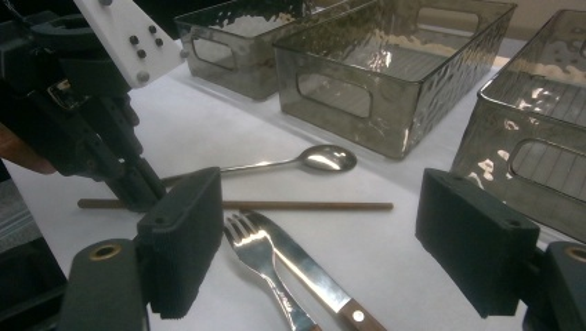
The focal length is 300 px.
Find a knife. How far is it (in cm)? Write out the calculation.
Pixel: (347, 308)
Opposite edges: (302, 280), (318, 264)
Size in the image = √((318 - 302)² + (280 - 264)²) = 23 px
Actual size ≈ 1.4 cm
Depth = focal length · actual size / size in the image = 300 · 1.4 / 23 = 18.3 cm
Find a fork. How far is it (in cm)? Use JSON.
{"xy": [249, 239], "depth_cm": 19.6}
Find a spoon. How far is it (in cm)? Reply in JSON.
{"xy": [328, 157], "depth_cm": 27.9}
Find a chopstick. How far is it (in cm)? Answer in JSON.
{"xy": [86, 203], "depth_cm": 25.0}
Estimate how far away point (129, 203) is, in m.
0.23
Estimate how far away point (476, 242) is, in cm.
7.8
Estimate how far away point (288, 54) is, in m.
0.29
